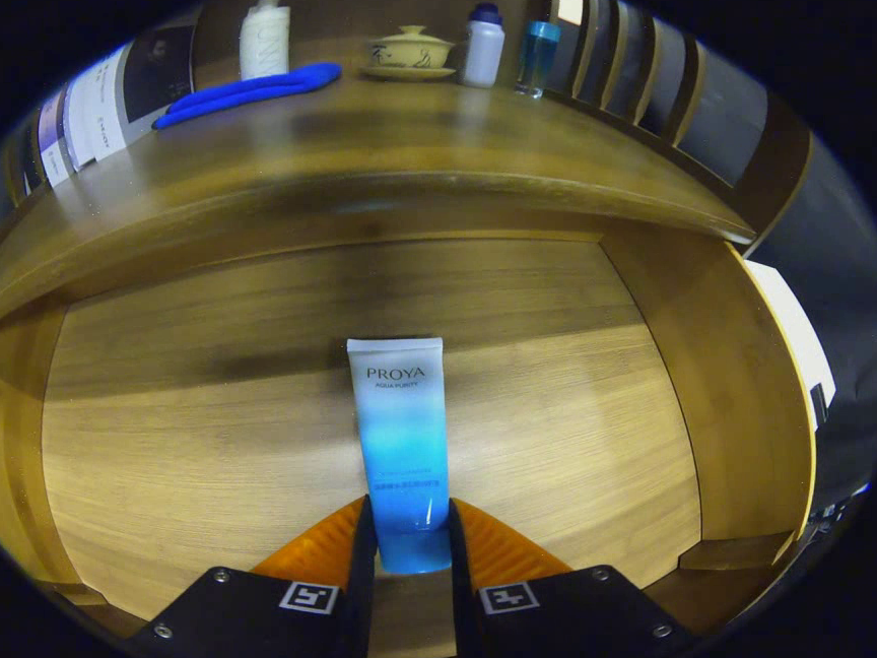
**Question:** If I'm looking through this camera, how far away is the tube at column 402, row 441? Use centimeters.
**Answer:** 12.4 cm

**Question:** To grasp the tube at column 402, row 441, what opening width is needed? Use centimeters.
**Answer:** 3.3 cm

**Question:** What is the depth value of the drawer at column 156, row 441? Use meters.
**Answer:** 0.153 m

